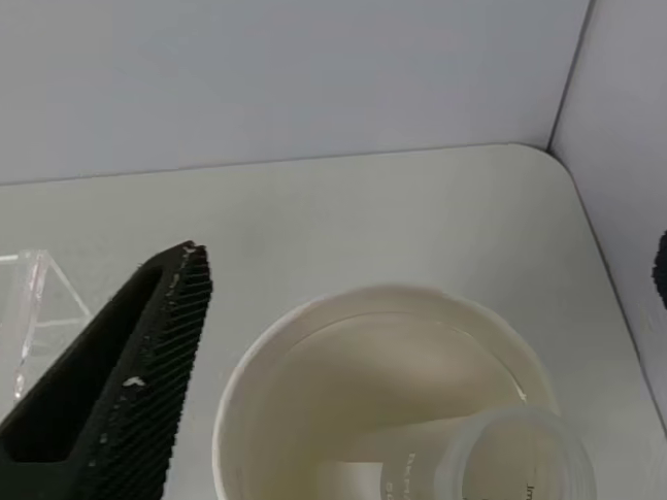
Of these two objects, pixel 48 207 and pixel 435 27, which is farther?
pixel 48 207

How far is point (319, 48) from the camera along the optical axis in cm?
27.3

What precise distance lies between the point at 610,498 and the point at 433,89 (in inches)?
7.05

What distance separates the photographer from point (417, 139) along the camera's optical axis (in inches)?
12.47

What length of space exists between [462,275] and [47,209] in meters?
0.188

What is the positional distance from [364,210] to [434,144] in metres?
0.050

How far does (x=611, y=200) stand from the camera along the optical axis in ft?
0.839

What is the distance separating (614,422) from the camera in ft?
0.773

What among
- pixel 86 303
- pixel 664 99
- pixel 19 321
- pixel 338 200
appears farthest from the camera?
pixel 338 200

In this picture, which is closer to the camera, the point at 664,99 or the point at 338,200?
the point at 664,99

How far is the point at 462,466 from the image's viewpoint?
139 mm

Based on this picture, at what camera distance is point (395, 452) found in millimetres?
156

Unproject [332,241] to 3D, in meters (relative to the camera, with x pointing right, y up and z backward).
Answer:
(0.000, 0.003, -0.295)

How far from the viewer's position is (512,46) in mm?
277

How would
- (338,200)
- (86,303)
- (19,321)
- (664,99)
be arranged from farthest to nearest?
(338,200), (86,303), (19,321), (664,99)

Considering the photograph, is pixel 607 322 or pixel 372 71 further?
pixel 372 71

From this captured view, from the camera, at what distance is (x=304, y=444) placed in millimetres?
161

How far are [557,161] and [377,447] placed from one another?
203 millimetres

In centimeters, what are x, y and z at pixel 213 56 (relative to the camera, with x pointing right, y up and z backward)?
(-4.6, 7.6, -27.2)

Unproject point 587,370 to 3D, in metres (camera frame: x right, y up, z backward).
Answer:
(0.097, -0.046, -0.249)

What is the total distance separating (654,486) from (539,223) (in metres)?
0.119

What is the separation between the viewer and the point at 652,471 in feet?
0.732

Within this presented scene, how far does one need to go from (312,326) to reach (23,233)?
0.191 metres
